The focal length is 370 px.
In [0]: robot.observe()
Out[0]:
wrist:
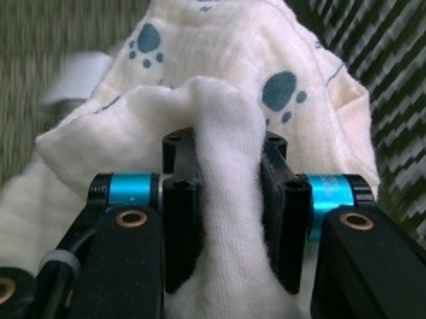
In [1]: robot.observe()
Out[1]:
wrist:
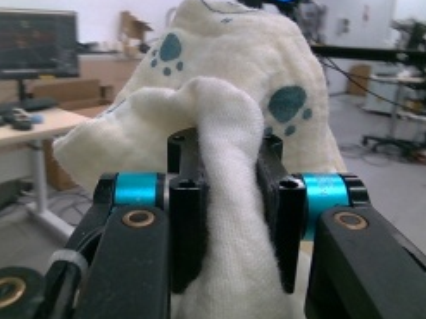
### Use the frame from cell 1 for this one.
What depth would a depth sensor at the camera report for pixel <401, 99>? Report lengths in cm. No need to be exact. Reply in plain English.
Depth: 400 cm.

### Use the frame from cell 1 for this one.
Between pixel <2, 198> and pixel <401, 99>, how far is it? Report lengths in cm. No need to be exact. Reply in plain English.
About 380 cm apart.

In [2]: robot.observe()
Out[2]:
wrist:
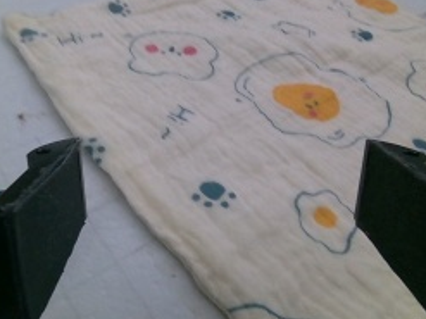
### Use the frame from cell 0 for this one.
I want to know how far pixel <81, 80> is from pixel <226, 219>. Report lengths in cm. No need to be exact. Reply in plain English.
Best guess: 17 cm.

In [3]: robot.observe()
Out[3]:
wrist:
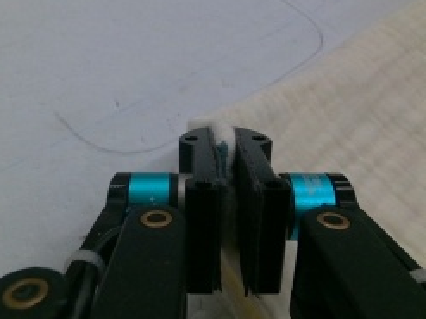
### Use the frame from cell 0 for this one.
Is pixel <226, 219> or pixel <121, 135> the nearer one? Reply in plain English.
Pixel <226, 219> is closer to the camera.

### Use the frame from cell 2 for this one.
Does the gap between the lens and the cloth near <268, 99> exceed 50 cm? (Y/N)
N

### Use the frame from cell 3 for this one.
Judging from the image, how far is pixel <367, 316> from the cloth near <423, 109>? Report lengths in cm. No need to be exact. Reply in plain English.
Approximately 15 cm.

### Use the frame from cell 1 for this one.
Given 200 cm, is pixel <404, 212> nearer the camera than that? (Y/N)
N

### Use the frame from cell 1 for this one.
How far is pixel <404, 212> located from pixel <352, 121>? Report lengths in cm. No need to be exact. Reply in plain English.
roughly 247 cm

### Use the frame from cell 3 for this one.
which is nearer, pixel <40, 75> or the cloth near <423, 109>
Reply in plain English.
Pixel <40, 75> is closer to the camera.

